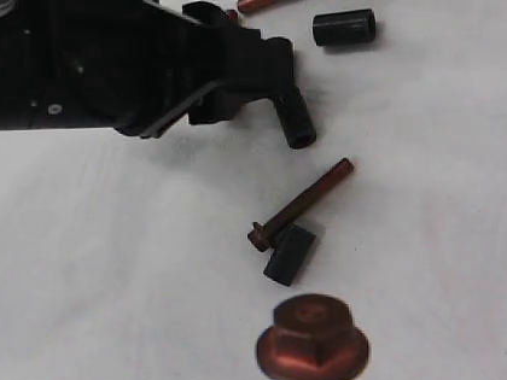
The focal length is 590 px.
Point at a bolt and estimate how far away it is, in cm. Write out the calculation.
Pixel: (263, 235)
Edges: (254, 244), (345, 158)
Apparent size = √((345 − 254)² + (244 − 158)²) = 125 px
True size ≈ 6.9 cm
Depth = focal length × true size ÷ apparent size = 590 × 6.9 ÷ 125 = 32.6 cm
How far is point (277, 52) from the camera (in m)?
0.325
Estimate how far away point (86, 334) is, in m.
0.384
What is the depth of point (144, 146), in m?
0.383
